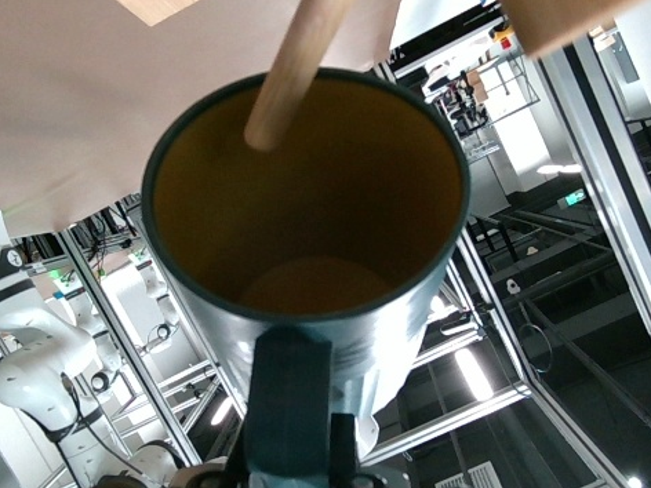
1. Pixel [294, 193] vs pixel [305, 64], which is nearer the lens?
Pixel [305, 64].
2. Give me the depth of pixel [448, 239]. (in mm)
128 millimeters.
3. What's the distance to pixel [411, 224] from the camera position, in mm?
169 millimeters.
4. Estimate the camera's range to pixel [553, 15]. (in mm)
78 millimeters.
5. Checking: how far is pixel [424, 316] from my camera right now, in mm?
144 millimeters.
